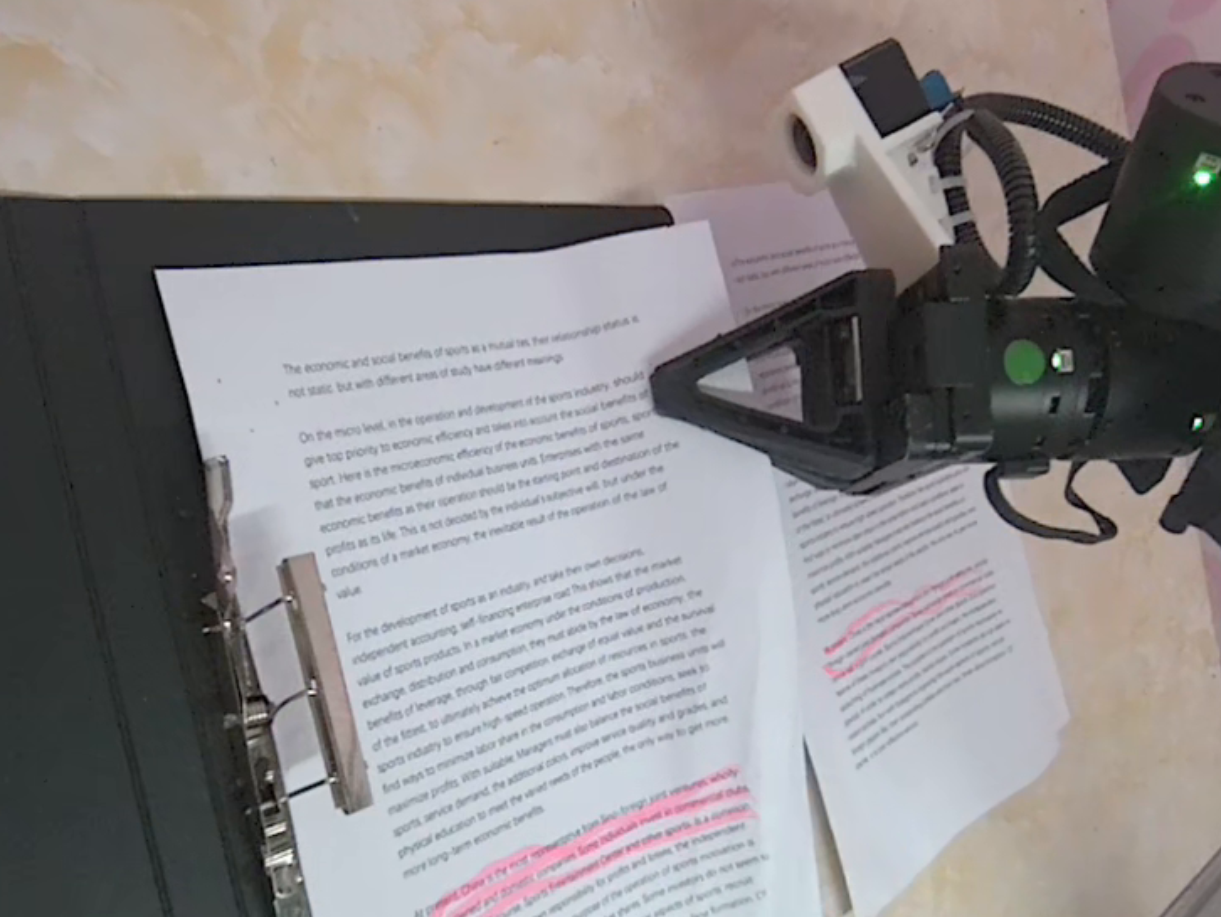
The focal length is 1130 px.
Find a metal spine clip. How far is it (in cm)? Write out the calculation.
Pixel: (303, 596)
Endpoints: (222, 717), (346, 687)
Size in the image = √((346 - 222)² + (717 - 687)²) = 128 px
Real size ≈ 3.6 cm
Depth = focal length · real size / size in the image = 1130 · 3.6 / 128 = 31.8 cm
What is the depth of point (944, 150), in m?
0.418
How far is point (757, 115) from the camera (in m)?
0.492
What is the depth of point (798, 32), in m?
0.517
